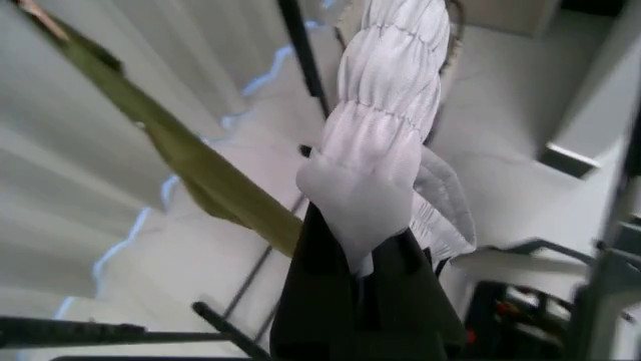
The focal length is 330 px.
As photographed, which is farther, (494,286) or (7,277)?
(7,277)

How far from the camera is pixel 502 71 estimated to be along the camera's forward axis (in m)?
1.39

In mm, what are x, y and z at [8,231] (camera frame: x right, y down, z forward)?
(-992, 151, 1020)

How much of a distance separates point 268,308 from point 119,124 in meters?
0.84

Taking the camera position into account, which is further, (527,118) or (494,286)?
(527,118)

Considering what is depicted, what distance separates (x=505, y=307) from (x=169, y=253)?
1.21 meters

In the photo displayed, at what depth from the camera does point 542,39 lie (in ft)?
4.65

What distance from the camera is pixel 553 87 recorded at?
1297mm

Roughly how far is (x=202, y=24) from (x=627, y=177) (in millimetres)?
1288

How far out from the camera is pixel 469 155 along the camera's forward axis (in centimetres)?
124.4

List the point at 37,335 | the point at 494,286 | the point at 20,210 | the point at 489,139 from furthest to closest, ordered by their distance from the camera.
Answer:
the point at 489,139 > the point at 20,210 > the point at 494,286 > the point at 37,335

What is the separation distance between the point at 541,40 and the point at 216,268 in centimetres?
169.0

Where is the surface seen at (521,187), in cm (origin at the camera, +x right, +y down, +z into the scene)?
(71.9, 1.3, 114.6)

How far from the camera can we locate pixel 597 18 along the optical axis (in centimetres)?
139.8

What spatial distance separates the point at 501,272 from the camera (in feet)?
2.62

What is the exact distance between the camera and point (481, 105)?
4.373ft

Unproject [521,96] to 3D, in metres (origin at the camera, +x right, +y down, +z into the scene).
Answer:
(0.824, -0.354, 1.310)

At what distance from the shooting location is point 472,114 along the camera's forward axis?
1323 millimetres

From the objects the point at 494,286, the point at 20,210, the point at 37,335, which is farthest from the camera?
the point at 20,210

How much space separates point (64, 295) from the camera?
1.21 meters

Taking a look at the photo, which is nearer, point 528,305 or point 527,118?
point 528,305

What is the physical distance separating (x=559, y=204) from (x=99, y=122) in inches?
62.73

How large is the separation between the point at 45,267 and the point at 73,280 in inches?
4.85
